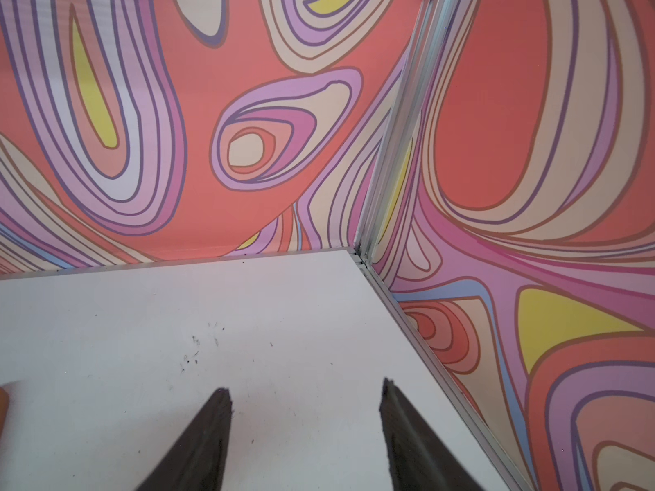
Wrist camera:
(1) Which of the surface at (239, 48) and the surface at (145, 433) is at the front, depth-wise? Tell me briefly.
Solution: The surface at (145, 433), it seems.
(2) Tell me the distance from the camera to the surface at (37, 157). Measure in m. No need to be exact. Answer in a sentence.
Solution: It's roughly 0.34 m from the lens.
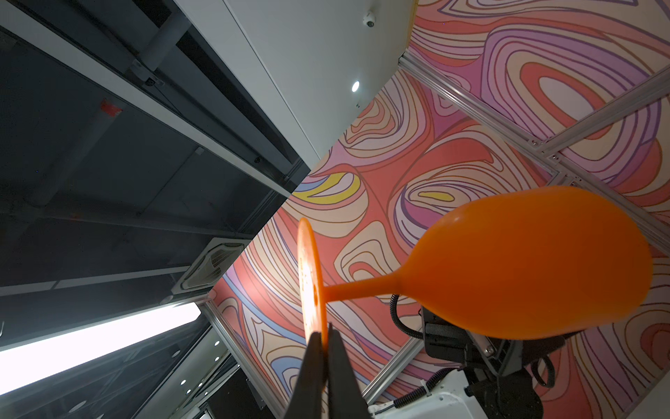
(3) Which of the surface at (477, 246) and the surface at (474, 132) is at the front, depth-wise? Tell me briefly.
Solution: The surface at (477, 246), it seems.
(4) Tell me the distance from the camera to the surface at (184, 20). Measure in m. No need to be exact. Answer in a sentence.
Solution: It's roughly 1.31 m from the lens.
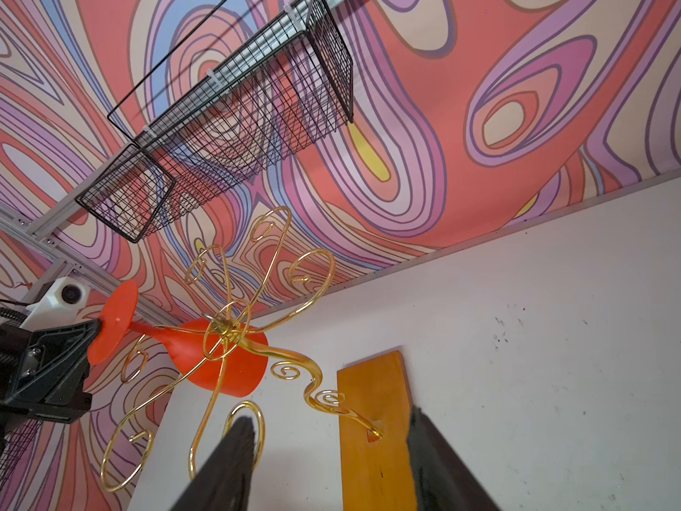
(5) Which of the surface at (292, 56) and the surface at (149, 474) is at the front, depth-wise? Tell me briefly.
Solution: The surface at (292, 56), it seems.
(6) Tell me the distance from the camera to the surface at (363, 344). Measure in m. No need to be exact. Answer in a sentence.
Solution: It's roughly 0.59 m from the lens.
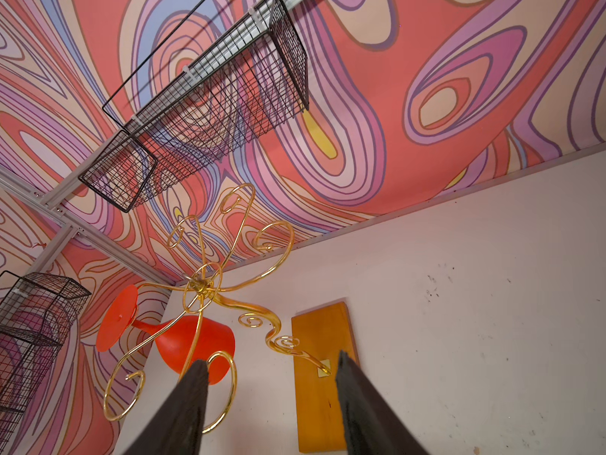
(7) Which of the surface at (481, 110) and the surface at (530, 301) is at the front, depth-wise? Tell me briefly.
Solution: The surface at (530, 301), it seems.
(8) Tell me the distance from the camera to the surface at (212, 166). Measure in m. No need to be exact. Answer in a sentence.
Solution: It's roughly 0.58 m from the lens.
